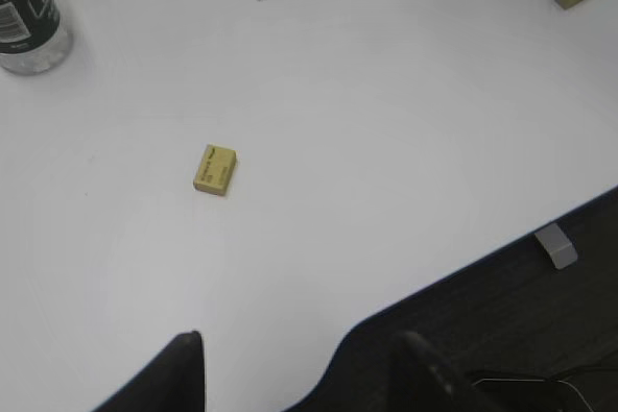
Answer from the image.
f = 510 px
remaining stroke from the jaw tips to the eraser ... 9.5 inches.
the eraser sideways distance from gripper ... 2.0 inches to the left.
